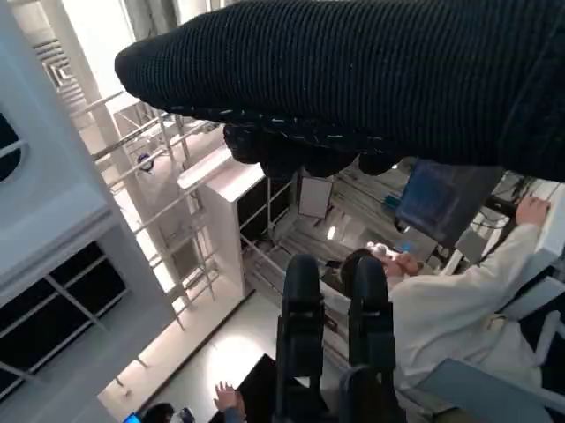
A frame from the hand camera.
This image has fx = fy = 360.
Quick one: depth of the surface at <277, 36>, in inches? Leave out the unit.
2.6

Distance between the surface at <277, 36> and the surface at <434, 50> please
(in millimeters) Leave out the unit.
27

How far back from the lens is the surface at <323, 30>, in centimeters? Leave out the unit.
6.3

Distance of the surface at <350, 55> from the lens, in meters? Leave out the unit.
0.061

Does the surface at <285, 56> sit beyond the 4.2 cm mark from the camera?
yes

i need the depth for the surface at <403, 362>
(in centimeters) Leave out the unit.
92.0

